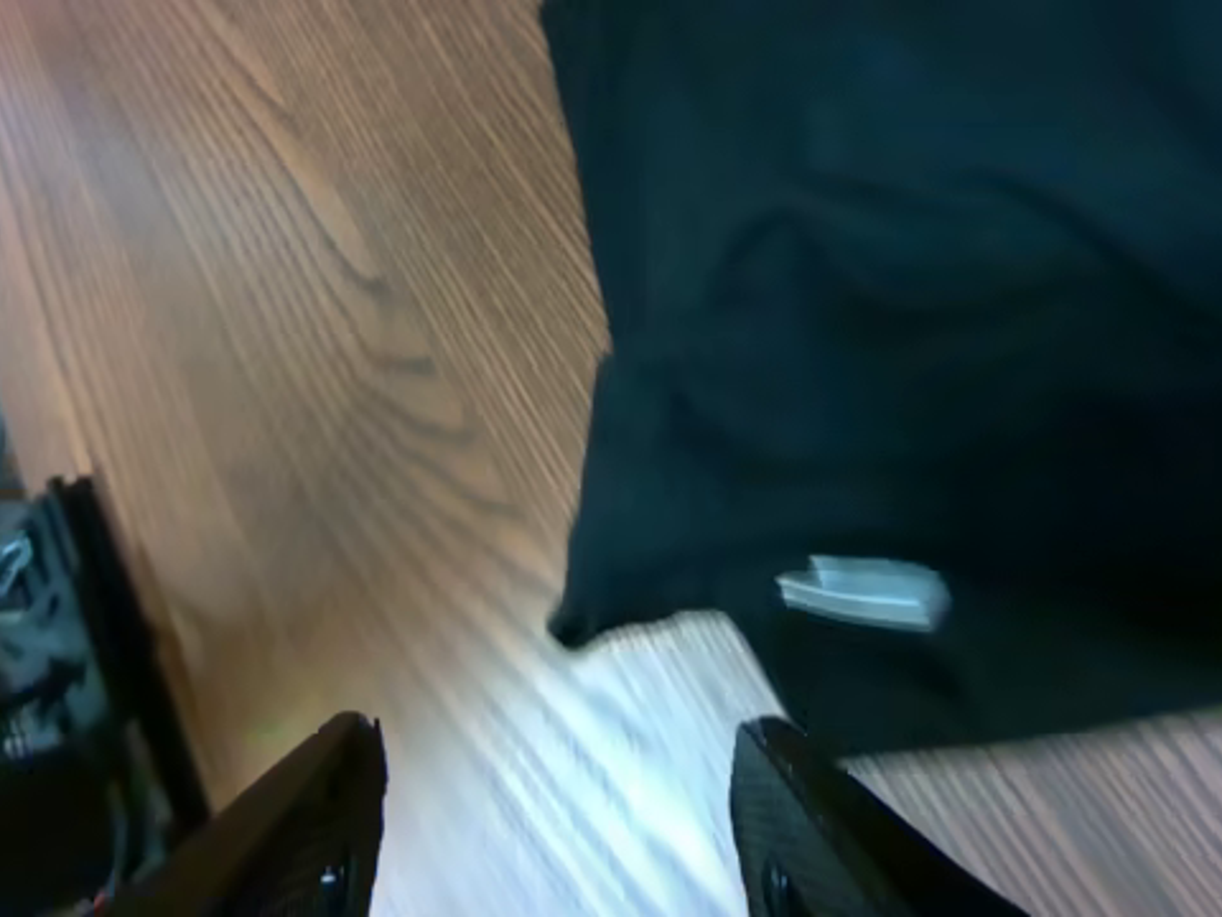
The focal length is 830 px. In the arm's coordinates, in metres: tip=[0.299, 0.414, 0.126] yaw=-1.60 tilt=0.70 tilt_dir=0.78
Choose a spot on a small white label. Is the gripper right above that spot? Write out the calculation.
Small white label: pixel (861, 592)
Going straight down, the gripper lands at: (829, 609)
Gap right in the image ≈ 0.008 m
Gap up in the image ≈ 0.004 m
Image right, in the arm's axes = (cos(yaw), sin(yaw)) = (cos(-1.60), sin(-1.60)) = (-0.029, -1.000)
Image up, in the arm's axes = (-sin(yaw), cos(yaw)) = (1.000, -0.029)
Move = gap right × image right + gap up × image up = 0.008 × (-0.029, -1.000) + 0.004 × (1.000, -0.029) = (0.004, -0.008) m
Target = tip + move = (0.299, 0.414) + (0.004, -0.008) = (0.303, 0.406) m
Length of the move = √(0.004² + (-0.008)²) = 0.009 m
Lined up (within 0.02 m)? 0.009 < 0.02, so yes
